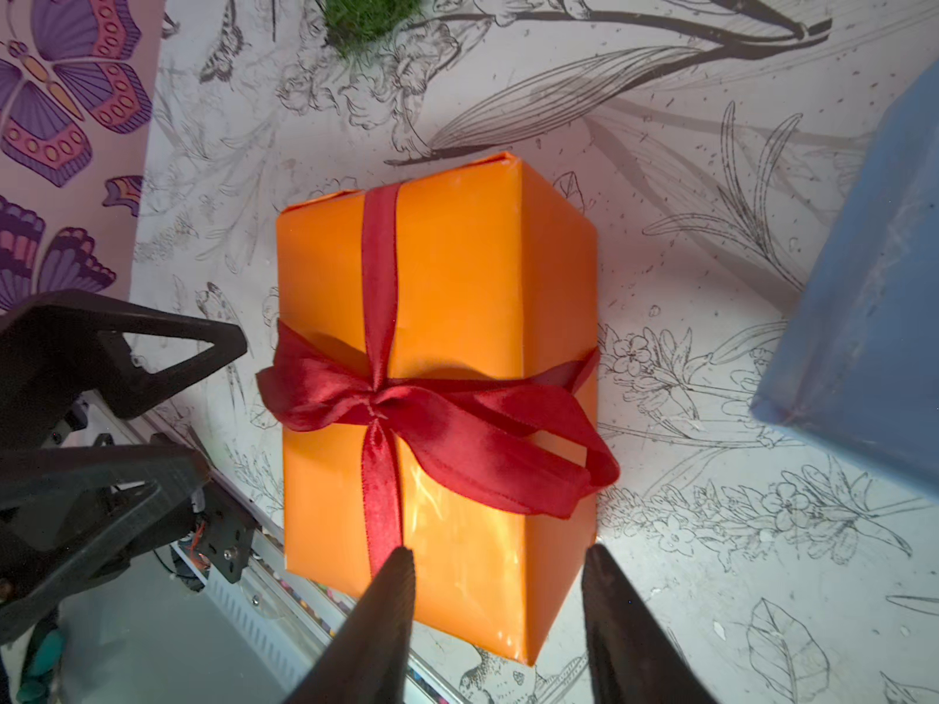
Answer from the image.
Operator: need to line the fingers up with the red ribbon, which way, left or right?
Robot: Left.
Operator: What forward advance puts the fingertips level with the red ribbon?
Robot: Approx. 52 mm.
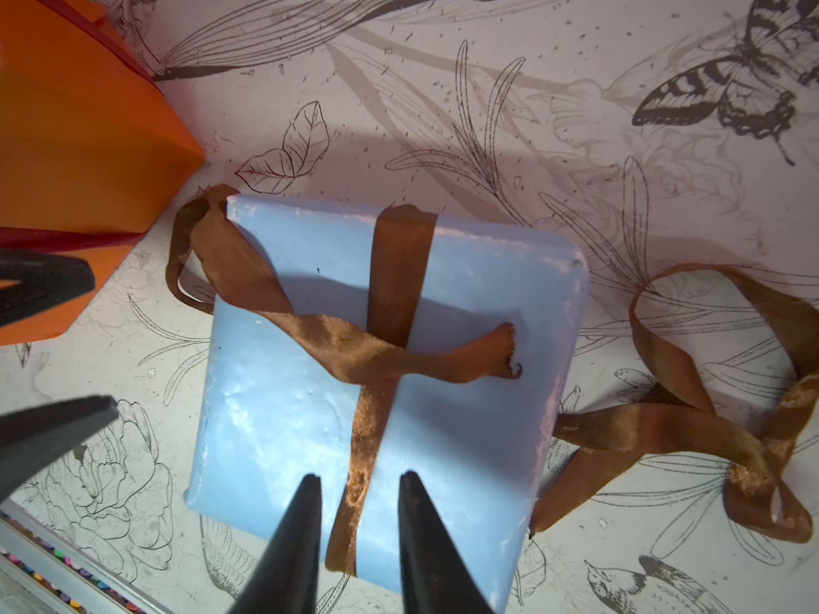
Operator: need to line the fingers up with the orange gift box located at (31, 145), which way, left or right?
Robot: Left.
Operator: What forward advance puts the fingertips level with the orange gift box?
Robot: Approx. 92 mm.
